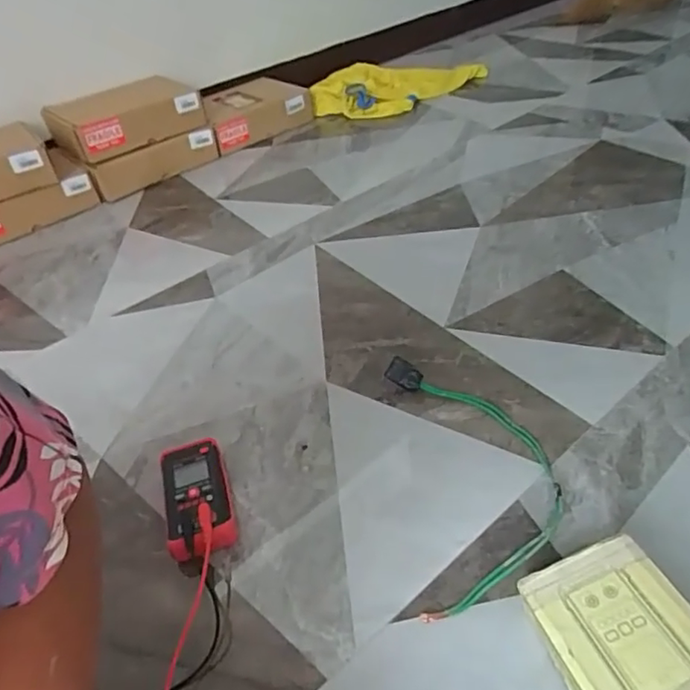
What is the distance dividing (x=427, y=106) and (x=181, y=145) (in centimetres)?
64.3

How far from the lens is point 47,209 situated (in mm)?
1088

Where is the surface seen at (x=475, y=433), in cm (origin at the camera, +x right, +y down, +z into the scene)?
(13.7, 9.3, 59.1)

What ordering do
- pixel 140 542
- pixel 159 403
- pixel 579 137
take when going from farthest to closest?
pixel 579 137 > pixel 159 403 > pixel 140 542

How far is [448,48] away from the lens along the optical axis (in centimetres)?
195.7

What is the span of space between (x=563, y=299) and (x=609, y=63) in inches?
49.54

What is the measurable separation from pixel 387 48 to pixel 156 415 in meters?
1.691

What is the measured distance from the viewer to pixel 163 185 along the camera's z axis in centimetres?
120.8

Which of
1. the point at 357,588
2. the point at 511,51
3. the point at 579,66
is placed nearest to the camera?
the point at 357,588

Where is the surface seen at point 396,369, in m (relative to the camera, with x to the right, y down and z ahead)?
(0.059, 0.028, 0.643)

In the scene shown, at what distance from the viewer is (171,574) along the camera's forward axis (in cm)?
50.9

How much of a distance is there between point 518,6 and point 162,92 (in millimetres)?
1800

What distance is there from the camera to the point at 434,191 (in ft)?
3.469

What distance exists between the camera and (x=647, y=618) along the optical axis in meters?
0.374

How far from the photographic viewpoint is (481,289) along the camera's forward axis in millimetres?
784

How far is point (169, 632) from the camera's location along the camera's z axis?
0.462 metres

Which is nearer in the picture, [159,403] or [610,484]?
[610,484]

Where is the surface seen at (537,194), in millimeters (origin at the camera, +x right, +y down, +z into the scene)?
(343, -267, 997)

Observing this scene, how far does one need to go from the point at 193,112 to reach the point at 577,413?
102.7cm

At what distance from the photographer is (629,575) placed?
1.308 ft

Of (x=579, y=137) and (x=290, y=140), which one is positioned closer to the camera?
(x=579, y=137)

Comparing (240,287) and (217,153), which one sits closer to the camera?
(240,287)

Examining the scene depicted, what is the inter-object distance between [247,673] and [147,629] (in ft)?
0.313
